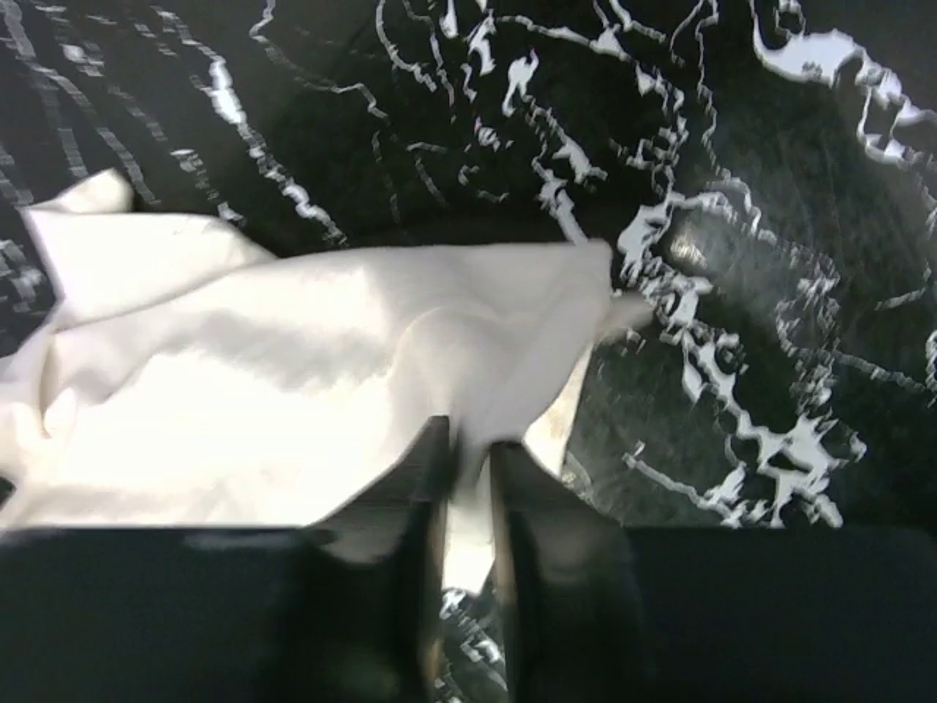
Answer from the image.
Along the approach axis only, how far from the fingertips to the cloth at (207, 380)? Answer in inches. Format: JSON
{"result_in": 3.2}
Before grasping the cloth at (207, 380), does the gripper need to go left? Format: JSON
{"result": true}
